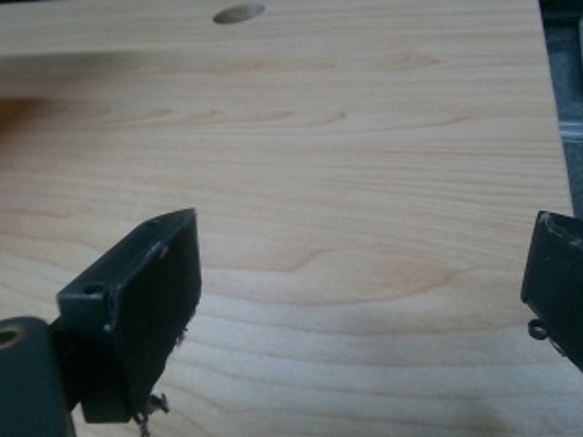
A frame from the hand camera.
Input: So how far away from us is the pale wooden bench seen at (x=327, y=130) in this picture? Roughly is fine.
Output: 22 cm
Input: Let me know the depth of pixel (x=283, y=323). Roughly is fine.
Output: 15 cm
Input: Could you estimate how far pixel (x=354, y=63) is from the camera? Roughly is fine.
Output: 27 cm
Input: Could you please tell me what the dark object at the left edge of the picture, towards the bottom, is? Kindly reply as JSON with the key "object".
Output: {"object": "gripper finger"}
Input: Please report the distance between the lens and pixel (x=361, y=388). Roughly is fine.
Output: 13 cm
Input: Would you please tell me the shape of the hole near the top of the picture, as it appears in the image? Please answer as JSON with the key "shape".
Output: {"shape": "oval"}
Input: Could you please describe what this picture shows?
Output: The picture shows the two dark fingers of an open gripper above a pale surface with a wood grain pattern and a hole near its far edge.
